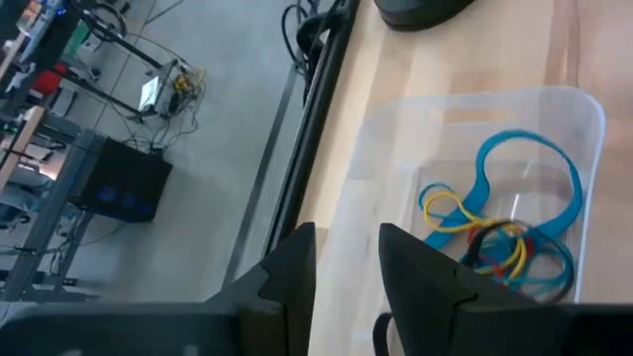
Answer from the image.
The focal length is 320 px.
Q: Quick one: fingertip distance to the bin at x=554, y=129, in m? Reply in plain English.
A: The bin at x=554, y=129 sits 0.211 m from the gripper's fingertips.
